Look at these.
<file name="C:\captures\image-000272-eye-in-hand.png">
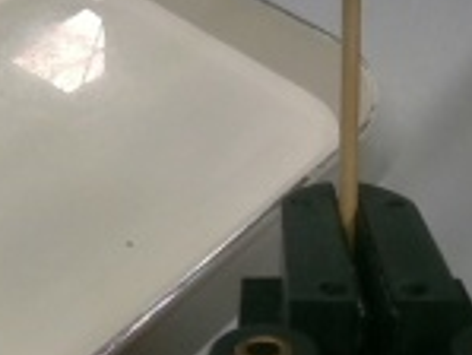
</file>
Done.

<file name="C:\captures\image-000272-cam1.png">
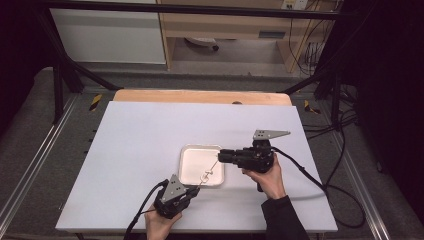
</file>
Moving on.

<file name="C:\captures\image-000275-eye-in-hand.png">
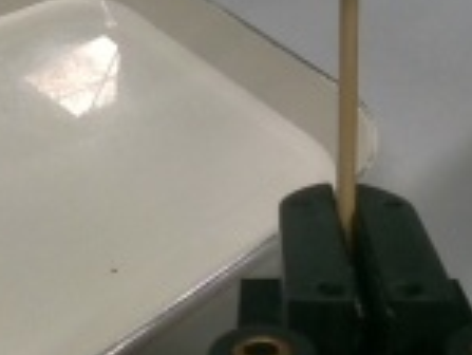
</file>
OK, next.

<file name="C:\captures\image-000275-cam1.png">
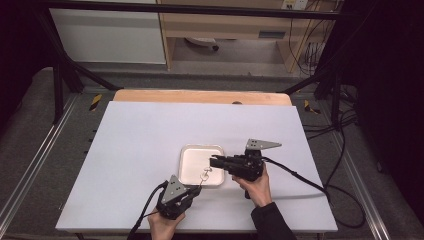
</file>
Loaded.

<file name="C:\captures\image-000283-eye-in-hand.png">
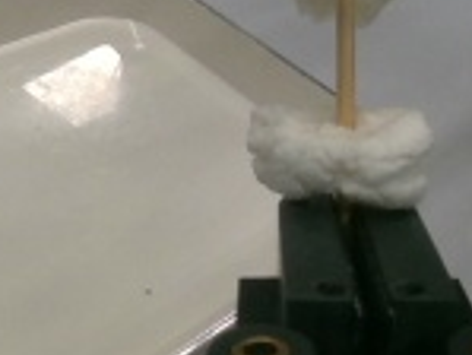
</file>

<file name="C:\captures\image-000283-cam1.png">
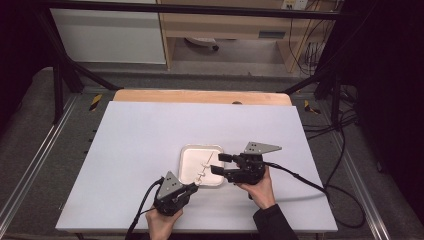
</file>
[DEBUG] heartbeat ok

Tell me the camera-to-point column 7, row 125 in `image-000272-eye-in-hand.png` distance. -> 19.9 centimeters
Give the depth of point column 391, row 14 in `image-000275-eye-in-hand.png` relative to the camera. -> 26.7 centimeters
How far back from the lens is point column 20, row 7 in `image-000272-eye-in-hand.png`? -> 23.8 centimeters
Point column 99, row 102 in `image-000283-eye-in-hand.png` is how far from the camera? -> 22.4 centimeters
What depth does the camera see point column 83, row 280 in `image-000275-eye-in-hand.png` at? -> 16.5 centimeters
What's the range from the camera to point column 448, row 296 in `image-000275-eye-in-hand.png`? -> 7.3 centimeters
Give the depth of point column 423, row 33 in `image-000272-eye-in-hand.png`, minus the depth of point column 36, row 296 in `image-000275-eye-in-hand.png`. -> 7.1 centimeters
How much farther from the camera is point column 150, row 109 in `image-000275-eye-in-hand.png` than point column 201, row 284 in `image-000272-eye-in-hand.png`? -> 6.5 centimeters
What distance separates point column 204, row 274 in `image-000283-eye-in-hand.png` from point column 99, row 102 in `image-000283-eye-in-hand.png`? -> 7.6 centimeters
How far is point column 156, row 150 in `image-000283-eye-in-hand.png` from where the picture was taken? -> 21.0 centimeters
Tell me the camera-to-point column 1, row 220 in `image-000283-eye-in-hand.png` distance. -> 18.5 centimeters
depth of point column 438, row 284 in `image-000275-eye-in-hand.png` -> 7.5 centimeters
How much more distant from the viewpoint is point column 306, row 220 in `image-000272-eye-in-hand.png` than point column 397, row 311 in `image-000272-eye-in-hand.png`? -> 2.1 centimeters
